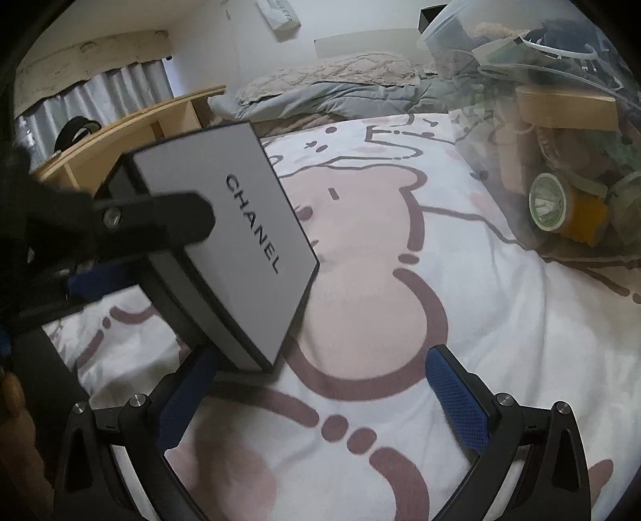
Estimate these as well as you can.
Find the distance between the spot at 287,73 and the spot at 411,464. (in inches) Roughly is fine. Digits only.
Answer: 42
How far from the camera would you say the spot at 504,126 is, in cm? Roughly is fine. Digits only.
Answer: 14
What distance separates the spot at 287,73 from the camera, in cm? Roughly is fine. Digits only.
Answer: 71
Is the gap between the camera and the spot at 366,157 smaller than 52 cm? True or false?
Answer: True
